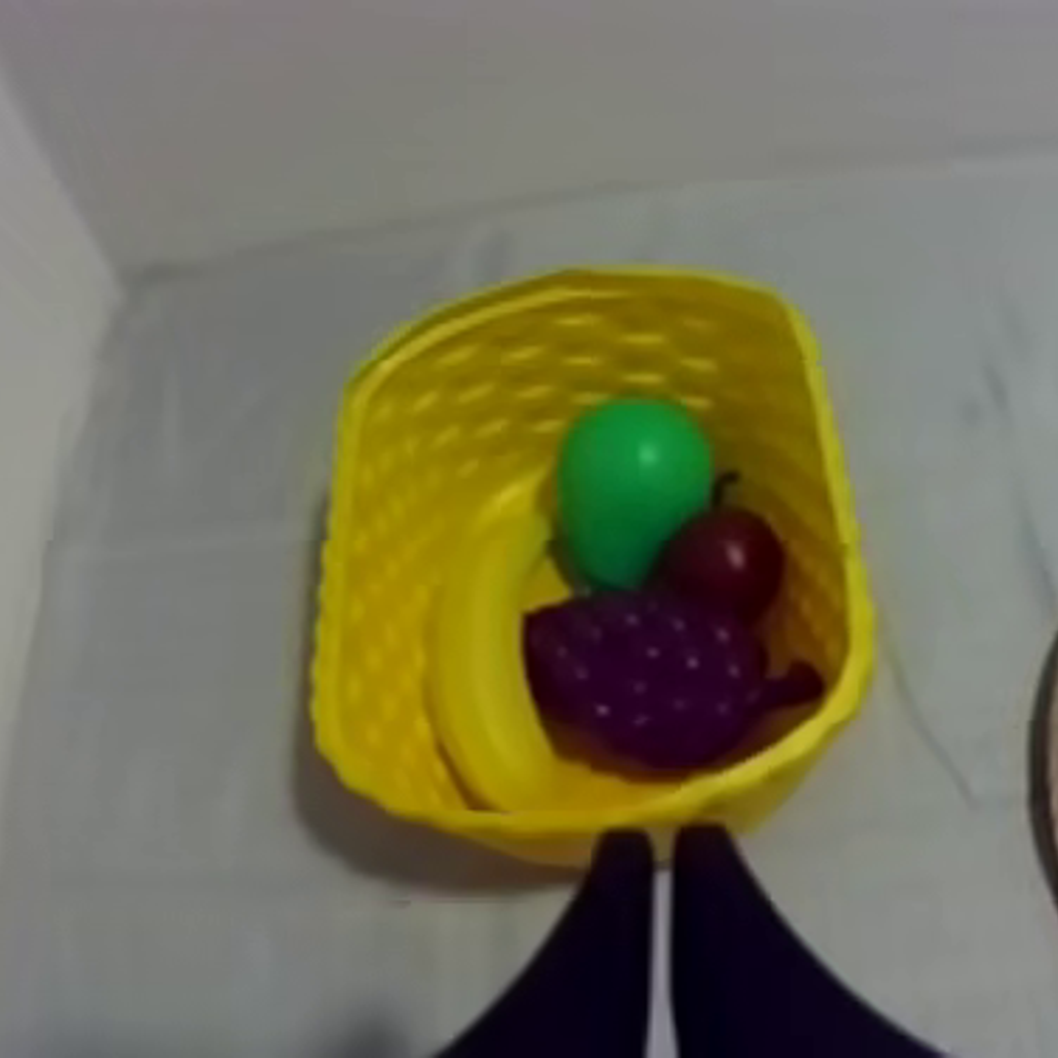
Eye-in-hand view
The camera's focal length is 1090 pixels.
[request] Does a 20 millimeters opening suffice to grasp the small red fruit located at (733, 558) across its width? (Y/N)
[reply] N
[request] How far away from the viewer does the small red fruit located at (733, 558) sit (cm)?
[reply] Roughly 43.0 centimeters
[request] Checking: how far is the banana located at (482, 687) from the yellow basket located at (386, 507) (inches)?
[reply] Roughly 3.2 inches
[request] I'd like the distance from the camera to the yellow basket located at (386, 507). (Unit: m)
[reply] Roughly 0.420 meters
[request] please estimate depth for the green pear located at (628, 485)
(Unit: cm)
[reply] Roughly 44.4 centimeters
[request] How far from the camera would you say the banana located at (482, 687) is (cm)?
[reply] Roughly 42.6 centimeters
